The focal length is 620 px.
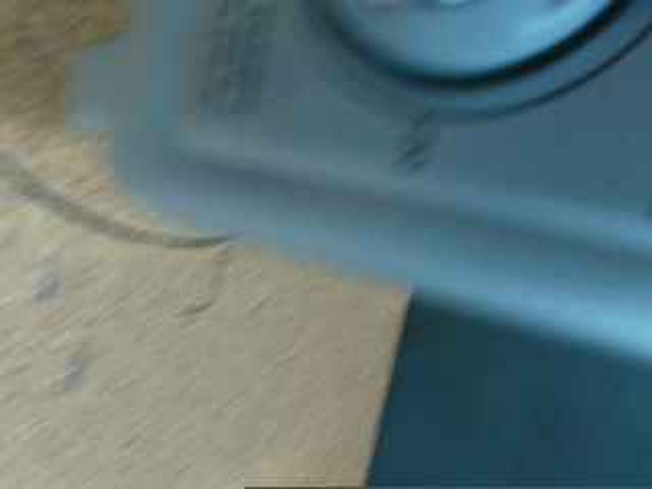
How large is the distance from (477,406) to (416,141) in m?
0.384

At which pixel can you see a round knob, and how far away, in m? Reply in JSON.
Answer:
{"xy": [469, 25], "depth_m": 0.057}

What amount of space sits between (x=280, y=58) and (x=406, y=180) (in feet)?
0.067

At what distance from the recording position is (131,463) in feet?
0.712

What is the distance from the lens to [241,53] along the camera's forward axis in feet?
0.236

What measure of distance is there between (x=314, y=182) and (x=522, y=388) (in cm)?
37.3

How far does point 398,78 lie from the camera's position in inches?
2.56

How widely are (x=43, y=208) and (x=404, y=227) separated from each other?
0.127 metres

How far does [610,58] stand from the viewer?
0.190ft

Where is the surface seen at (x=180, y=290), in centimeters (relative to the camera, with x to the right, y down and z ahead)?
(-5.4, 1.7, 21.7)

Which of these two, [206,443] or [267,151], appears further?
[206,443]

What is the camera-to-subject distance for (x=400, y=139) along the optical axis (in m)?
0.065

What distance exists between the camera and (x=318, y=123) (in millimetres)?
68

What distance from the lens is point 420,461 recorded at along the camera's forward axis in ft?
1.432

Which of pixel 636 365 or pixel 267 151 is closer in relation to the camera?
pixel 267 151

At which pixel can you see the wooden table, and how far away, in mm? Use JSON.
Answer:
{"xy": [184, 347], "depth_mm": 227}

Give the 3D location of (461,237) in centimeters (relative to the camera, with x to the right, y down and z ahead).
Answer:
(1.3, 0.0, 6.2)

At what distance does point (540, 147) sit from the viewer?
0.197 ft
